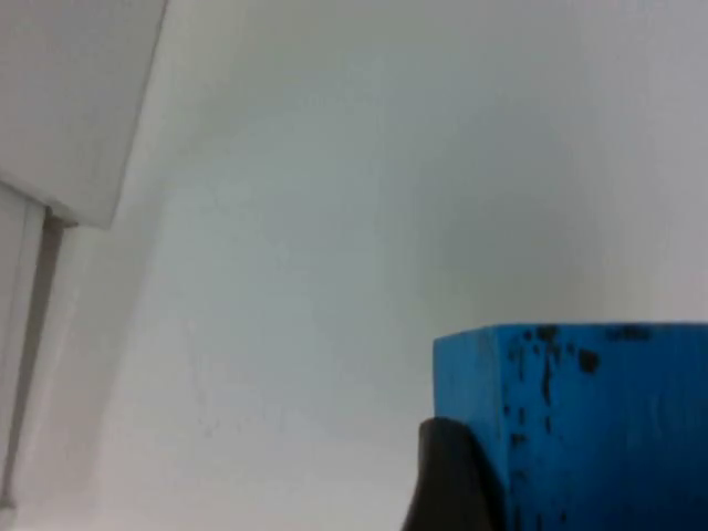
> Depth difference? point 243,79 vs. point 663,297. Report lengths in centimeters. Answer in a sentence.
The depth gap between point 663,297 and the farther point 243,79 is 6.5 cm.
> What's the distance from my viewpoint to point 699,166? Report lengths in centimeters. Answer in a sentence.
In this image, the depth of point 699,166 is roughly 33.7 cm.
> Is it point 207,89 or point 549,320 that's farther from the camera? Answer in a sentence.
For point 207,89 versus point 549,320, the deeper object is point 207,89.
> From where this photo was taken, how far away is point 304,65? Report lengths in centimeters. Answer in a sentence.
Seen from the camera, point 304,65 lies at a depth of 38.7 cm.
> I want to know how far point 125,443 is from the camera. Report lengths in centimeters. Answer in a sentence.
Looking through the camera, point 125,443 is about 35.4 cm away.
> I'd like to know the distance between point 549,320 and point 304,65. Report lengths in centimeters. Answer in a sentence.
The actual distance between point 549,320 and point 304,65 is close to 19.7 cm.
